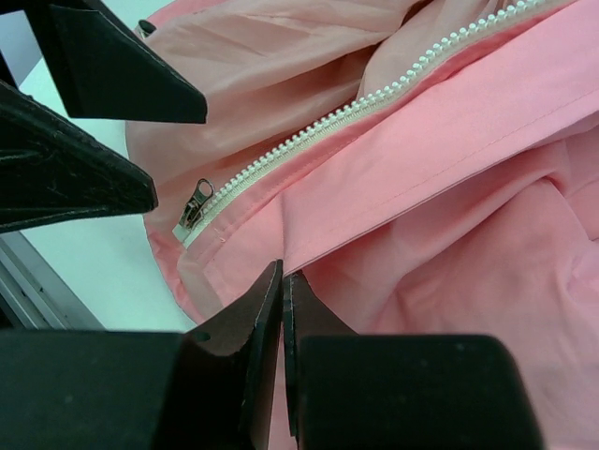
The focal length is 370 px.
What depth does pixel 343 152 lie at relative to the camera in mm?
143

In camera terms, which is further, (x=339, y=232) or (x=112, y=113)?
(x=112, y=113)

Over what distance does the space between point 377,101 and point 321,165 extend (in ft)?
0.106

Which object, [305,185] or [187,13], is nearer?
[305,185]

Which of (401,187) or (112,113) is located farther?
(112,113)

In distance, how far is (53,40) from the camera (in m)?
0.165

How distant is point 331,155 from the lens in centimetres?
14.8

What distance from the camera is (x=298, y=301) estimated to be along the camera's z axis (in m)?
0.101

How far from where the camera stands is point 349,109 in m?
0.144

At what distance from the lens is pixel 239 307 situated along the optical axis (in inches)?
3.80

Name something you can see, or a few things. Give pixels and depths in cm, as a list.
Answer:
- slider (195, 204): 16.5 cm
- zipper tape (309, 131): 14.8 cm

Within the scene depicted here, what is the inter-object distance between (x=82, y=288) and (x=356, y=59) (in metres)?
0.324

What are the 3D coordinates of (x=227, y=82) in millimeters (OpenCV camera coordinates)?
(-47, -97, 240)

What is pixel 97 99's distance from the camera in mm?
184

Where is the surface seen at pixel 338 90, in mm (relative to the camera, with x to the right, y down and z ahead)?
(28, -104, 270)

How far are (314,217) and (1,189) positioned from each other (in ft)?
0.343

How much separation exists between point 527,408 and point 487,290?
0.124 meters

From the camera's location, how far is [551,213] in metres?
0.145
